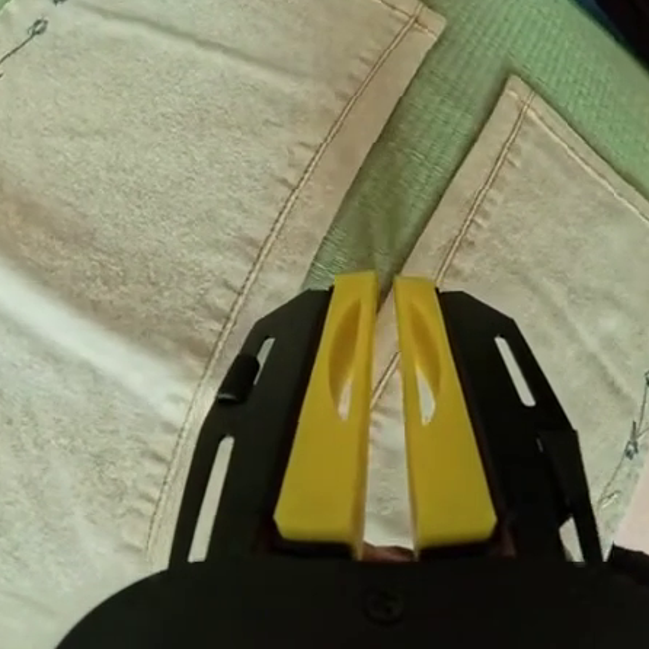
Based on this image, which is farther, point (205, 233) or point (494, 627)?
point (205, 233)

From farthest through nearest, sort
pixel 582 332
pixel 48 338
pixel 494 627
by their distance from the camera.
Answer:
pixel 582 332 > pixel 48 338 > pixel 494 627

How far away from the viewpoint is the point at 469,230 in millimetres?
240

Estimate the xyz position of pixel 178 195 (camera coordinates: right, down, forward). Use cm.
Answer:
(-7.8, -6.5, 20.3)

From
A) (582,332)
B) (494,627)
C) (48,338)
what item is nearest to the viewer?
(494,627)

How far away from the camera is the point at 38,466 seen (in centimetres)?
17.8

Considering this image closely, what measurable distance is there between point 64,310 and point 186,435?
87 mm

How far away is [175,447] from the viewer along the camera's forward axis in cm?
19.6

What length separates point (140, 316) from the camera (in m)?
0.196

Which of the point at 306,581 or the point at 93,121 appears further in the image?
the point at 93,121

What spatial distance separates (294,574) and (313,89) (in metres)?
0.244

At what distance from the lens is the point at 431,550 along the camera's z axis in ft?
0.203

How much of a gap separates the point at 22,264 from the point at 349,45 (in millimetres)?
232

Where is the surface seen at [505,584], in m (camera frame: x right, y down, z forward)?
(0.024, 0.038, 0.048)

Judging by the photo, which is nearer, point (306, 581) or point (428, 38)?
point (306, 581)

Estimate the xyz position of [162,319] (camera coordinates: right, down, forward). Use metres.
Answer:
(-0.081, -0.002, 0.198)

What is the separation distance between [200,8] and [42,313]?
0.201m

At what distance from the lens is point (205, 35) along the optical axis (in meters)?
0.209

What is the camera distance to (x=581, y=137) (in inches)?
10.68

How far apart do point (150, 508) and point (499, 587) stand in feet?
0.623

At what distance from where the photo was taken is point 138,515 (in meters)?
0.189

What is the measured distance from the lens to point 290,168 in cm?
21.7

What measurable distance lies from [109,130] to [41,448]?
167 mm
